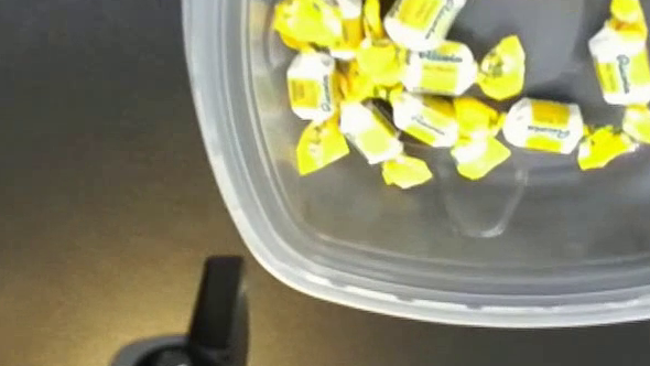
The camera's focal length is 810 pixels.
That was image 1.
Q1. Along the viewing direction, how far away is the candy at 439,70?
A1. 25.8 centimetres

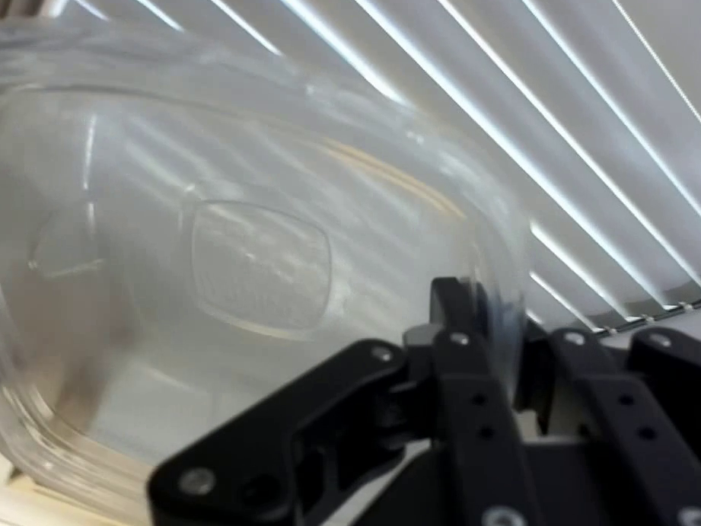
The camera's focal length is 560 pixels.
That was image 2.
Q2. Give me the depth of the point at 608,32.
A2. 66.6 centimetres

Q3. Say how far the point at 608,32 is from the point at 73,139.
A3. 66.1 centimetres

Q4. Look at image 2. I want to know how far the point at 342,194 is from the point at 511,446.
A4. 13.0 centimetres

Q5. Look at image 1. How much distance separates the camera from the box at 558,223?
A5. 30.4 centimetres

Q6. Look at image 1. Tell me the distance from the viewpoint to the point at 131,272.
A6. 36.3 centimetres

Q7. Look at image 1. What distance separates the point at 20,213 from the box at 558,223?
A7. 22.4 centimetres

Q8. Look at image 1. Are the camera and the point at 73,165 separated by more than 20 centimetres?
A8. yes

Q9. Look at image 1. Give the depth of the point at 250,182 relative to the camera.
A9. 24.7 centimetres

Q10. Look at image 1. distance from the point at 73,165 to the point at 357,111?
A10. 12.8 centimetres

